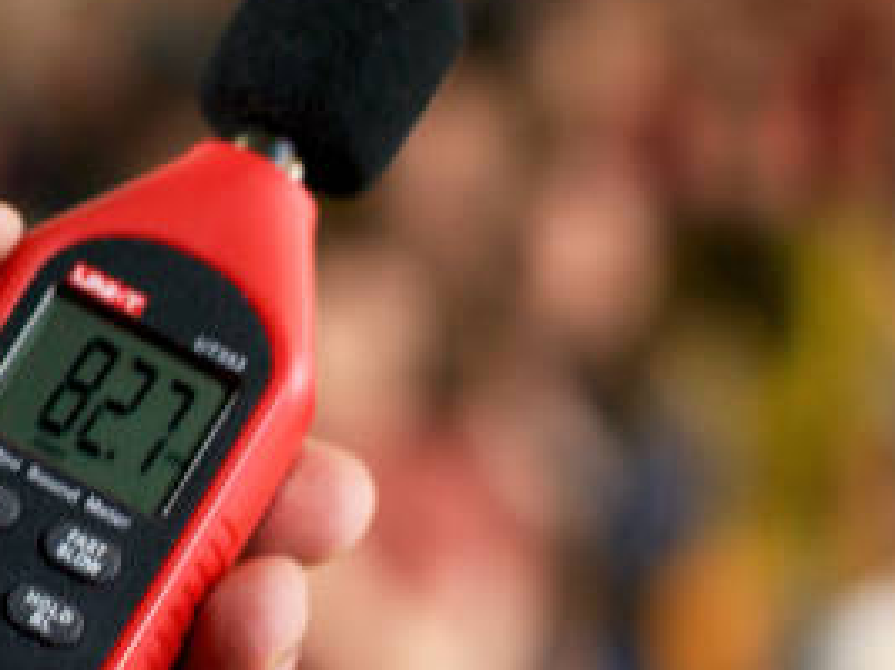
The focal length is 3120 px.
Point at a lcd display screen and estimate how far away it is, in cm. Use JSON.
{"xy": [102, 403], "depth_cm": 46.6}
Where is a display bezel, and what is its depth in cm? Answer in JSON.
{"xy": [122, 329], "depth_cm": 46.9}
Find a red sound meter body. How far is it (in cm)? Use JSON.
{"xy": [35, 584], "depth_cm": 45.0}
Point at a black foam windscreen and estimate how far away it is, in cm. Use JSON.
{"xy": [333, 51], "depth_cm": 45.3}
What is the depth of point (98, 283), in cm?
47.0
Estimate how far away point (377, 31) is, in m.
0.45
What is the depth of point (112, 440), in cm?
46.3
